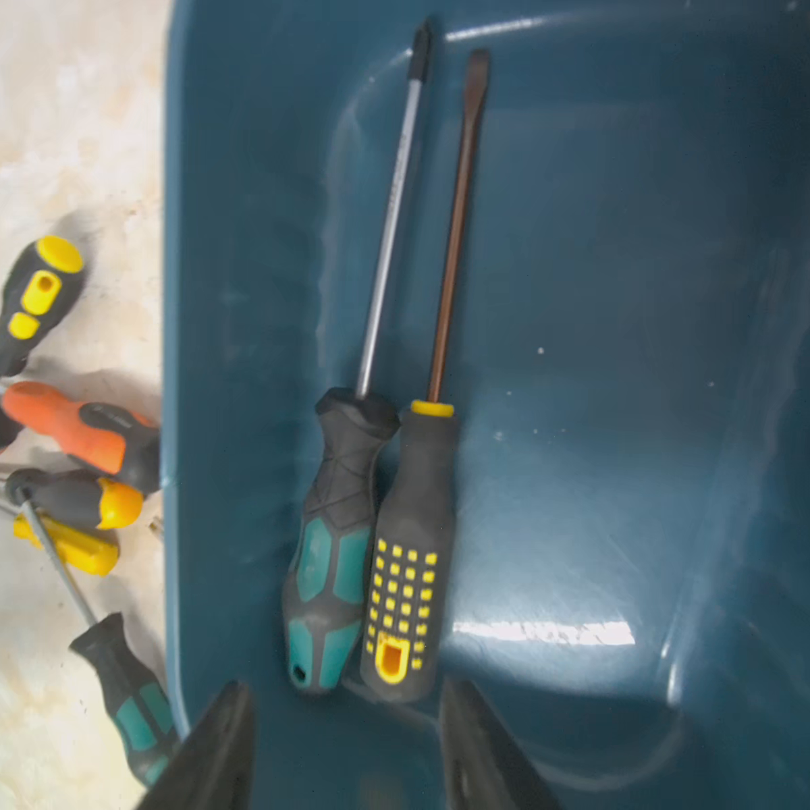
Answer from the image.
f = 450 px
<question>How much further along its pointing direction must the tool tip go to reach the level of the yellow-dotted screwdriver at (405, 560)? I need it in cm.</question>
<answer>4.8 cm</answer>
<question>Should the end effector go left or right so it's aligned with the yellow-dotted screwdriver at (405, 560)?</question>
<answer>Right</answer>
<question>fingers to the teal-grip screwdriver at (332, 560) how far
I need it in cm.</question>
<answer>5.6 cm</answer>
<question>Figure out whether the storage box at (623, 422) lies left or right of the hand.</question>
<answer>Right</answer>
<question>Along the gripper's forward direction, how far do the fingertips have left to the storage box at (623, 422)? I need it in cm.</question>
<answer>5.8 cm</answer>
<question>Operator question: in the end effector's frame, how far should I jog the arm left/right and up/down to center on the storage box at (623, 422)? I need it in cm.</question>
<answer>Right 7.9 cm, up 3.0 cm</answer>
